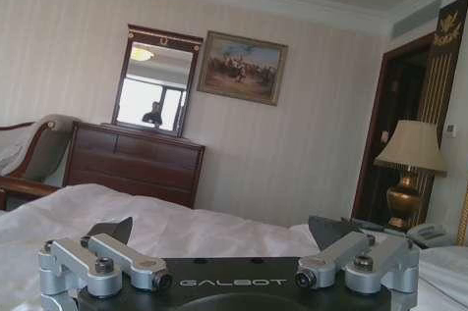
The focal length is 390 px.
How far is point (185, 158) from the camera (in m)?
3.28
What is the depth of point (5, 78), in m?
3.72
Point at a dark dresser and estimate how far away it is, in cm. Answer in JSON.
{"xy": [127, 160], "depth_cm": 328.0}
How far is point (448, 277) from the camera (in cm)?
109.5
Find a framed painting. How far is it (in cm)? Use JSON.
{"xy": [243, 67], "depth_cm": 374.7}
